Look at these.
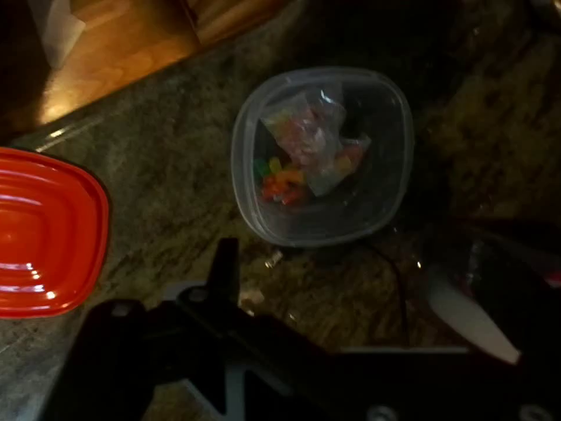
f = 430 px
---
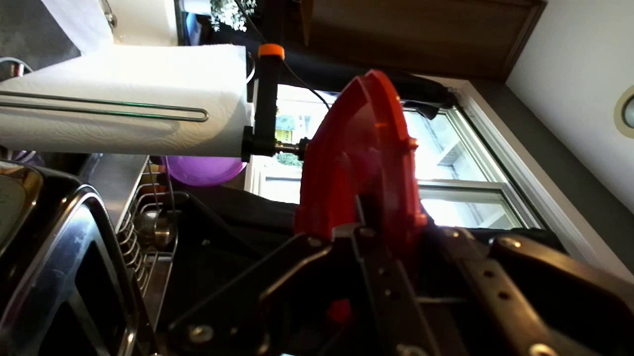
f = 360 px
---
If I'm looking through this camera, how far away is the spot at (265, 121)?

42.2 centimeters

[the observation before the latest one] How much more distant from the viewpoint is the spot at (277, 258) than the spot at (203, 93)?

8.2 centimeters

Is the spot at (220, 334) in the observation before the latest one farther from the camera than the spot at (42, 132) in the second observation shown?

no

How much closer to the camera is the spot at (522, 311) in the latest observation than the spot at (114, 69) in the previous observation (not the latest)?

30.0 centimeters

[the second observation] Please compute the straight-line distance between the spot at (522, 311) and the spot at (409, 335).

2.8 centimeters

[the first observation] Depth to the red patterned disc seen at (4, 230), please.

37.7 centimeters

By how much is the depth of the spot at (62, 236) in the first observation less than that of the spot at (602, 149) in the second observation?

99.1 centimeters

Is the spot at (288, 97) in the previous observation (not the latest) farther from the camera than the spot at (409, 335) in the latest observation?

yes

